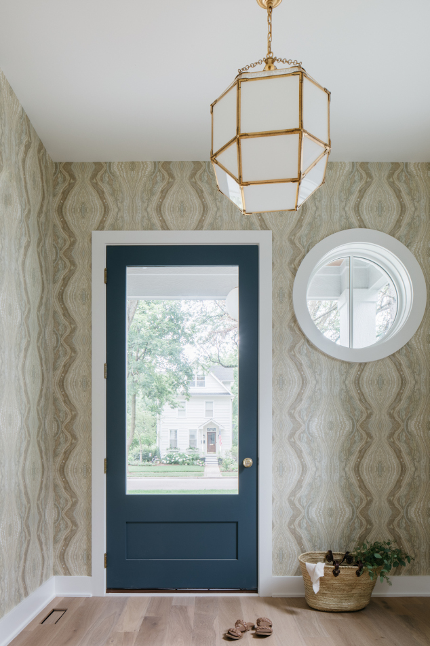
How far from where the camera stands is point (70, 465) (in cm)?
304

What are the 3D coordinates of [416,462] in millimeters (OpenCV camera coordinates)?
(1224, 850, 3023)

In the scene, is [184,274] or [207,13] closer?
[207,13]

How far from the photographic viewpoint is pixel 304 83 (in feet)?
4.46

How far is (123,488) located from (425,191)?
2.61 metres

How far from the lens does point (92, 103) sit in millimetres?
2551

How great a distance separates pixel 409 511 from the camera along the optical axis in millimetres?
3006

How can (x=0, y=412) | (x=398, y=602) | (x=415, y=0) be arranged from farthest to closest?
(x=398, y=602) → (x=0, y=412) → (x=415, y=0)

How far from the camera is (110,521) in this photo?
3018 mm

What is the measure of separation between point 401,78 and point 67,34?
4.95 feet

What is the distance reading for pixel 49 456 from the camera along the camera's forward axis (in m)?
2.98

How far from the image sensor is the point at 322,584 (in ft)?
8.83

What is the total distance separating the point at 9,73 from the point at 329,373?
234cm

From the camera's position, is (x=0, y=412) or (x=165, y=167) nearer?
(x=0, y=412)

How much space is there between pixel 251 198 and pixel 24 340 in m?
1.67

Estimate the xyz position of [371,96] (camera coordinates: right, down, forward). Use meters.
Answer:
(0.78, -1.12, 2.48)

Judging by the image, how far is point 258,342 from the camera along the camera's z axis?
10.1 feet

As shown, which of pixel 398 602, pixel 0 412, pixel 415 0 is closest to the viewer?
pixel 415 0

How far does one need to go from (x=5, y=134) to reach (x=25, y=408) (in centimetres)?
138

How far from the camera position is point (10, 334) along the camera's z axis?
248 centimetres

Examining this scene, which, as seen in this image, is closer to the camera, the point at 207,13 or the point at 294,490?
the point at 207,13

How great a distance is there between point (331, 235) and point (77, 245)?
5.21 ft

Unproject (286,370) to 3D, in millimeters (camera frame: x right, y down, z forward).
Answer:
(440, 291, 3060)
